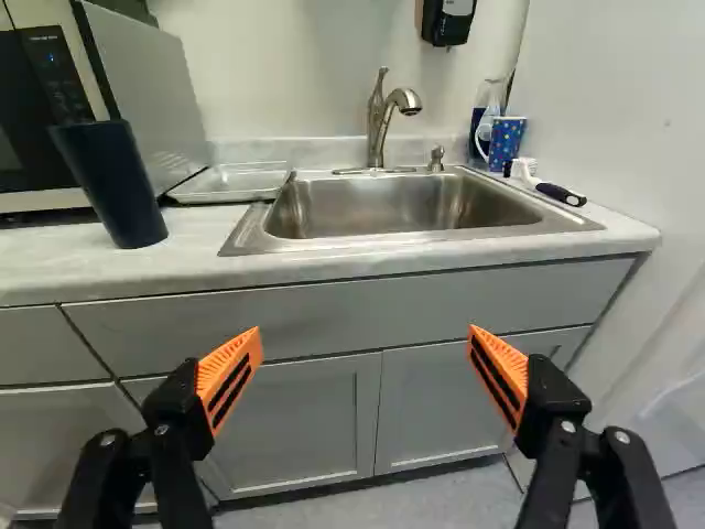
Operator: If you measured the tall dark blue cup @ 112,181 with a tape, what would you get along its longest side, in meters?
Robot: 0.17 m
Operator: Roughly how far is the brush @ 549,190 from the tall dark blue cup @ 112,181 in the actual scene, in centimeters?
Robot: 80 cm
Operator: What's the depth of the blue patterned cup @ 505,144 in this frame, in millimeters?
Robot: 755 mm
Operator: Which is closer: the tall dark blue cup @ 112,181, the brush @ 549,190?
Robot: the tall dark blue cup
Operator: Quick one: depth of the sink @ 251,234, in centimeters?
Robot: 44 cm
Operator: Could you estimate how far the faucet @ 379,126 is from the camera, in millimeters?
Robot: 710 mm
